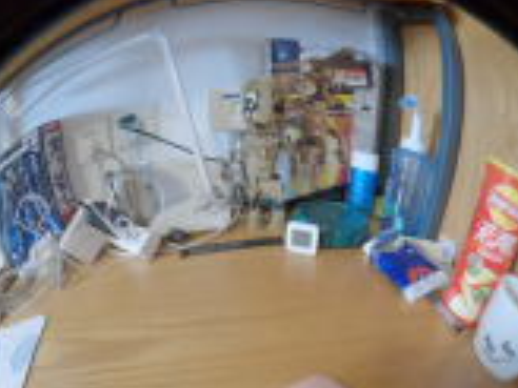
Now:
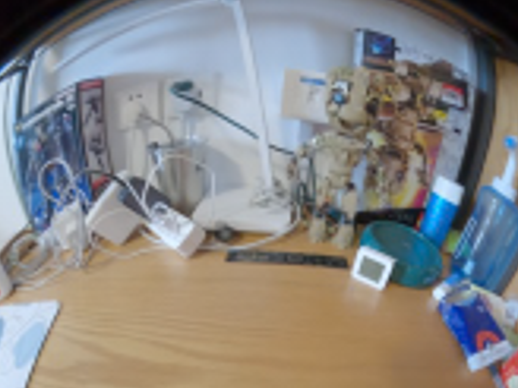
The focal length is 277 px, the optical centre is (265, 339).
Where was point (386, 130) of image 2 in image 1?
[301, 124]
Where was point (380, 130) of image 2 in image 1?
[295, 125]
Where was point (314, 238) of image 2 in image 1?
[252, 226]
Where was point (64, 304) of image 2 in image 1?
[50, 316]
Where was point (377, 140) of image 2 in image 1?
[294, 134]
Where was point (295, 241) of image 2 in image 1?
[236, 232]
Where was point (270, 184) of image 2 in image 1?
[209, 190]
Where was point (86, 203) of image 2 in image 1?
[57, 232]
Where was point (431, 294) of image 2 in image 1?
[362, 250]
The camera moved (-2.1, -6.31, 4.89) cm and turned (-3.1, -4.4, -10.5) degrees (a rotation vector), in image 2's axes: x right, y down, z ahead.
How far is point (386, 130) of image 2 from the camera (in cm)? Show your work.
Same point in image 1: (301, 124)
Lens distortion: too large to triangulate
Depth by eye: about 27.5 cm
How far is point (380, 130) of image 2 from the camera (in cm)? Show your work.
Same point in image 1: (295, 125)
Lens distortion: too large to triangulate
Depth by eye: about 27.8 cm
